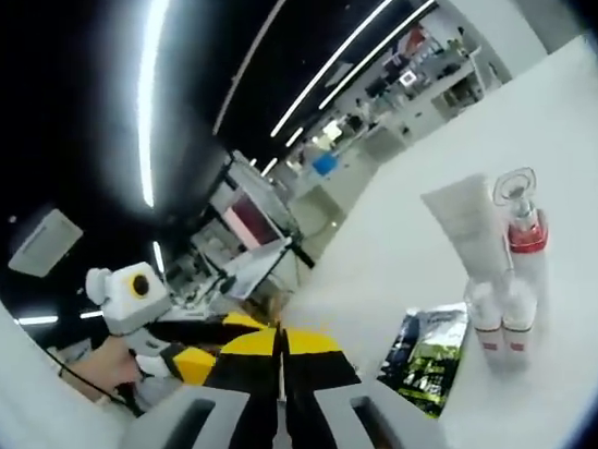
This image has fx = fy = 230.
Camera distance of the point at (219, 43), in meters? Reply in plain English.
In this image, the depth of the point at (219, 43) is roughly 1.99 m.
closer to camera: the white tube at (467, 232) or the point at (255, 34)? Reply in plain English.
Of the two, the white tube at (467, 232) and the point at (255, 34), the one nearest the camera is the white tube at (467, 232).
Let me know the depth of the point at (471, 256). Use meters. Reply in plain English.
The point at (471, 256) is at a depth of 0.15 m.
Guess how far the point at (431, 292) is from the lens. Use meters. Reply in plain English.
From the viewpoint of this photo, the point at (431, 292) is 0.31 m away.
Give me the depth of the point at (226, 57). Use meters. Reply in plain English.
From where the picture was taken, the point at (226, 57) is about 2.27 m away.
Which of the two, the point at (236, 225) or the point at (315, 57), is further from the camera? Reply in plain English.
Of the pair the point at (236, 225) and the point at (315, 57), the one farther out is the point at (315, 57).
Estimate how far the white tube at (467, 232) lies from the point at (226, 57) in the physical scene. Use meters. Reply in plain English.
Between the point at (226, 57) and the white tube at (467, 232), the distance is 3.20 m.
